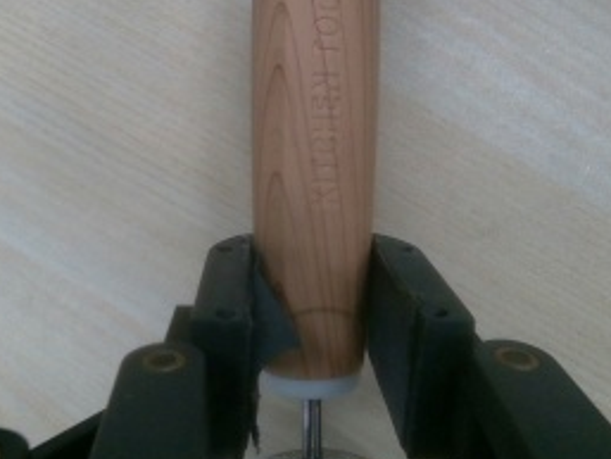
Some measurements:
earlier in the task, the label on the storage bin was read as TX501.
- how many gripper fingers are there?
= two fingers
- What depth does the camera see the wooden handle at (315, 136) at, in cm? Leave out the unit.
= 8.7
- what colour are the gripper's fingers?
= they're black or a very dark grey.
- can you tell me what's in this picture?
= a dark robot gripper is holding the wooden handle of a kitchen tool over a pale, wood-grained surface.
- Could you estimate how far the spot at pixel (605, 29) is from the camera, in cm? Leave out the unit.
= 12.2
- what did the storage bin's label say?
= TX501
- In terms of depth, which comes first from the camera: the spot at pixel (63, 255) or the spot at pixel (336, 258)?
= spot at pixel (336, 258)
